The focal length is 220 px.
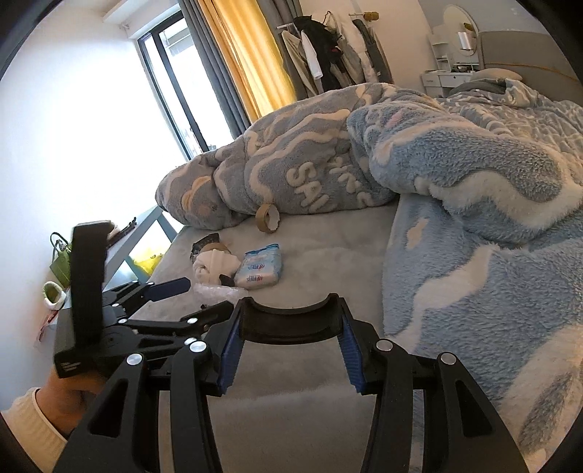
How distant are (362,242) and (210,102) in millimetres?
2424

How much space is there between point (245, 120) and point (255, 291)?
6.246 ft

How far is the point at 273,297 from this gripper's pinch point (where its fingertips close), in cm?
11.9

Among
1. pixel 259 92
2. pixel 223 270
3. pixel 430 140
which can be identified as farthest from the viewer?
pixel 259 92

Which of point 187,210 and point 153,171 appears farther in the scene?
point 153,171

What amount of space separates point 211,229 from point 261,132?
0.753 feet

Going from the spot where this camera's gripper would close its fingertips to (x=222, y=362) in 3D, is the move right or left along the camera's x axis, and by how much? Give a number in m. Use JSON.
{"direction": "left", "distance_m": 0.025}

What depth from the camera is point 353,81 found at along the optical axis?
155.1cm

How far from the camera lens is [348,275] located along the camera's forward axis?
0.24 meters

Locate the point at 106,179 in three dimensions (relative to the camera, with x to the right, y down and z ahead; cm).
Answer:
(-127.0, -46.0, 110.3)

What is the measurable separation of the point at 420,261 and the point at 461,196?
0.05 meters

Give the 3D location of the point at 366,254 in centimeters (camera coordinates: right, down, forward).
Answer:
(9.2, 1.1, 26.0)

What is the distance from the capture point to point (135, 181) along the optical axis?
4.632 feet

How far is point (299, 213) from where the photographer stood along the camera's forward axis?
386 millimetres

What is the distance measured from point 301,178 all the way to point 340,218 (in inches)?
3.56

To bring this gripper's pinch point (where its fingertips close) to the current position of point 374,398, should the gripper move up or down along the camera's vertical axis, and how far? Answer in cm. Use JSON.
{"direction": "down", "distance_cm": 7.2}

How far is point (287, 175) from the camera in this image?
352mm

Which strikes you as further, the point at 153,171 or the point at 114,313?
the point at 153,171

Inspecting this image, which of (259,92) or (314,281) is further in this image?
(259,92)

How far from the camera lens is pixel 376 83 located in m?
0.37

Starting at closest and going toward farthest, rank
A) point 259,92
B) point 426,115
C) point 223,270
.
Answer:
point 426,115
point 223,270
point 259,92

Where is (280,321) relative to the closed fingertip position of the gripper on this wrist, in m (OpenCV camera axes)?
(-0.006, 0.002, -0.021)

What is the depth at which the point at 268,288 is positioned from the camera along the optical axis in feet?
0.85

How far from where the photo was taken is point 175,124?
1976mm

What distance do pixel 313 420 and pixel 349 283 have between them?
14.2 cm

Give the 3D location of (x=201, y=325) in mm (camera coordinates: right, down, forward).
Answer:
(-68, 61, 154)

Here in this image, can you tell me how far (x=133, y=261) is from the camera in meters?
1.15
